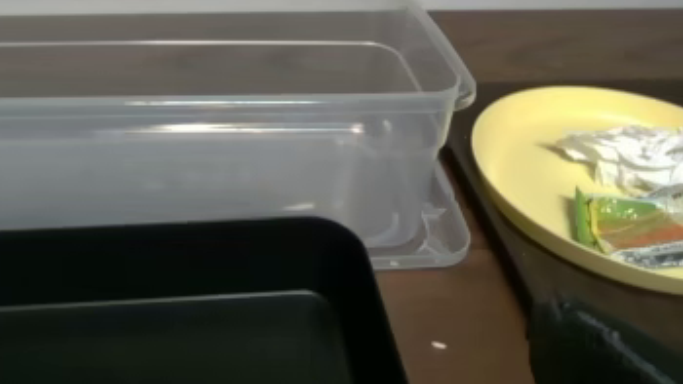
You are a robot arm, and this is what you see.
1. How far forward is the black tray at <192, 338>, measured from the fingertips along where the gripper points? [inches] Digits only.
5.7
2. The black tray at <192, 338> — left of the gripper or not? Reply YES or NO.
YES
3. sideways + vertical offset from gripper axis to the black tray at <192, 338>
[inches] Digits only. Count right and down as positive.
[-1.1, 5.9]
